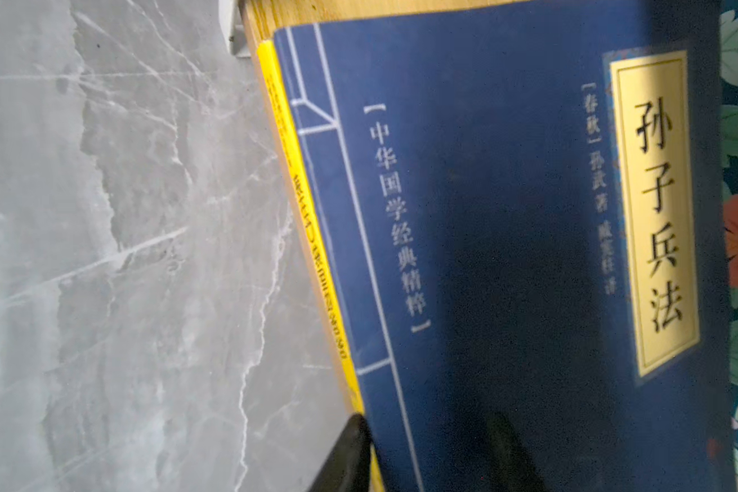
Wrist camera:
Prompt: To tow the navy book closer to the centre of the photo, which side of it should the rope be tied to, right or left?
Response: Left

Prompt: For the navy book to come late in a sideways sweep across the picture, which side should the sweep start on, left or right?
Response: Left

